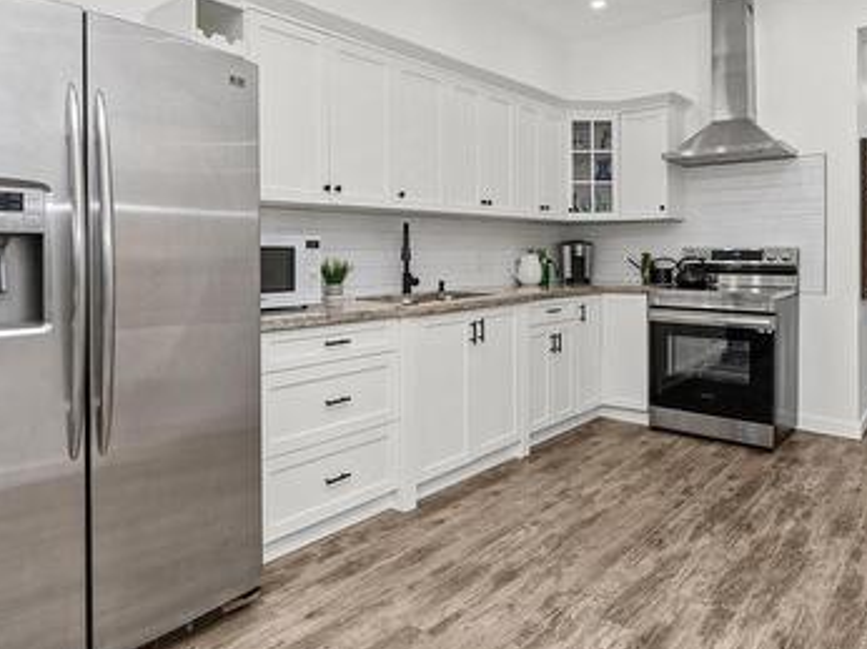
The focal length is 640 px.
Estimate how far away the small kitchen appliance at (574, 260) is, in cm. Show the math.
Edge pixels: (576, 240), (576, 286)
True size ≈ 35.2 cm
Size in pixels = 286 - 240 = 46 px
Distance from the camera = focal length × true size / size in pixels = 640 × 35.2 / 46 = 489.7 cm
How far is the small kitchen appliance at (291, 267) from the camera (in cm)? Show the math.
Edge pixels: (291, 234), (291, 307)
True size ≈ 30.3 cm
Size in pixels = 307 - 234 = 73 px
Distance from the camera = focal length × true size / size in pixels = 640 × 30.3 / 73 = 265.6 cm
